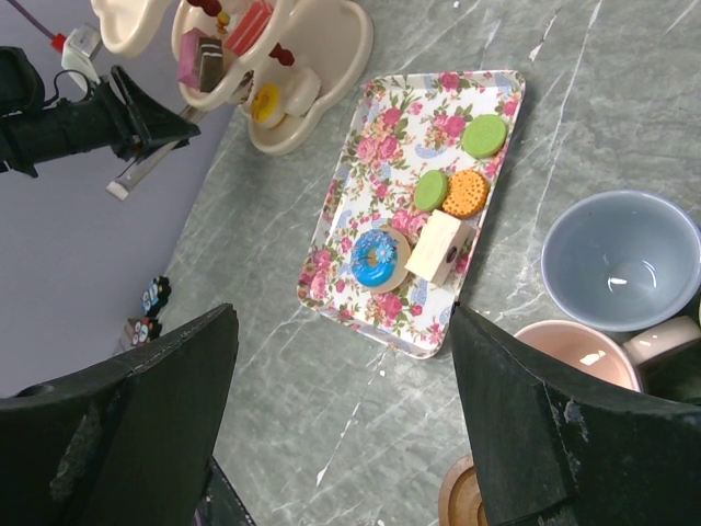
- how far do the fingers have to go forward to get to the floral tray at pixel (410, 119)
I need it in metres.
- Around 0.365 metres forward.
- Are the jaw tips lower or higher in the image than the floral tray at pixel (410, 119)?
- The jaw tips are lower in the image.
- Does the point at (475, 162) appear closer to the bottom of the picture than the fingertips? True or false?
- False.
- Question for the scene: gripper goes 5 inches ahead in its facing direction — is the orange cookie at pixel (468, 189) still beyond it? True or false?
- True.
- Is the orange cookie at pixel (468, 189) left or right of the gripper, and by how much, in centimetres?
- Approximately 11.0 centimetres right.
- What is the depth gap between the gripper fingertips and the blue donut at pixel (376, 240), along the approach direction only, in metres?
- Something like 0.222 metres.
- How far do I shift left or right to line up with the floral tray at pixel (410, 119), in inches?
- Best guess: 2.4 inches right.
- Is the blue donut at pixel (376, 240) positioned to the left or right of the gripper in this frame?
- That's right.
